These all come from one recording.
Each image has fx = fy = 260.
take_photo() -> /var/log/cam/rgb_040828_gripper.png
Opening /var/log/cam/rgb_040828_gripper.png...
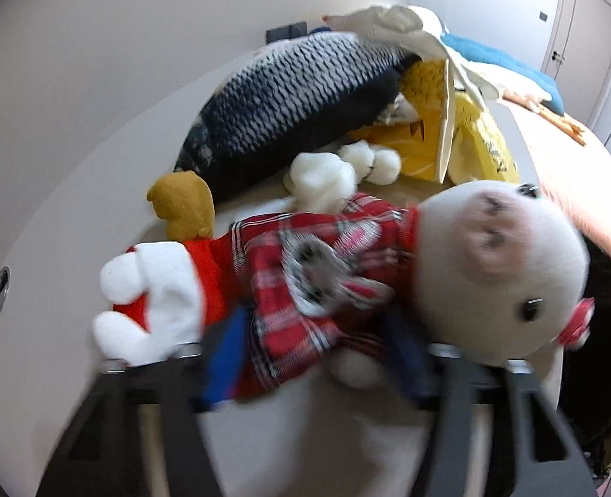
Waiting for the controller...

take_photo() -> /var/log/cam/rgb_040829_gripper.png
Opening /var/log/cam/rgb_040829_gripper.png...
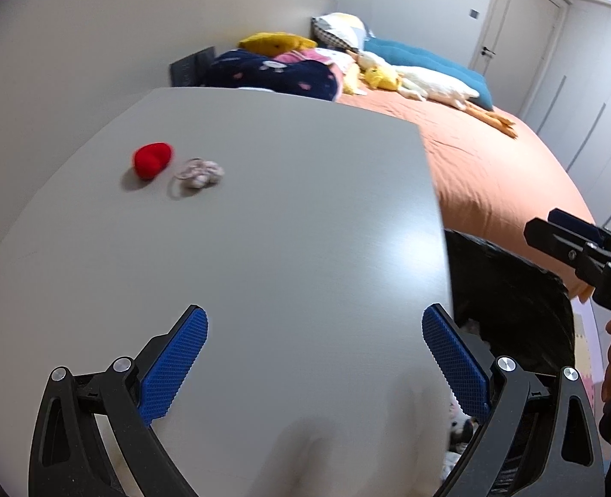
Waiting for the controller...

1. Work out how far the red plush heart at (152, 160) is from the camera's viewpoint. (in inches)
8.9 in
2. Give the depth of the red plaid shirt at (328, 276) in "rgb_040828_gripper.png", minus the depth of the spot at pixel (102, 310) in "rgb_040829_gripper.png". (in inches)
-2.1 in
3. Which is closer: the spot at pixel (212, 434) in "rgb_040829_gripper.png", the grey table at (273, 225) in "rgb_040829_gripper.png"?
The spot at pixel (212, 434) in "rgb_040829_gripper.png"
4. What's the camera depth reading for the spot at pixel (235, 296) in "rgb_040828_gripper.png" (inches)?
4.5 in
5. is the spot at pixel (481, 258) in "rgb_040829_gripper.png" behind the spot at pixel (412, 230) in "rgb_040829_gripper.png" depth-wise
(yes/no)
Yes
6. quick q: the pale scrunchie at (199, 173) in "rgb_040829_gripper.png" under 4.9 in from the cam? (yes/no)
No
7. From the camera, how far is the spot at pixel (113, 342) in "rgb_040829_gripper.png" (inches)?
5.5 in
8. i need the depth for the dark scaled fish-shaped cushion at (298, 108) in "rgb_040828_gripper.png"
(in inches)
5.6 in
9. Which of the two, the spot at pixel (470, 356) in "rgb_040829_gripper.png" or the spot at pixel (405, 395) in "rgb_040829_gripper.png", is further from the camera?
The spot at pixel (405, 395) in "rgb_040829_gripper.png"
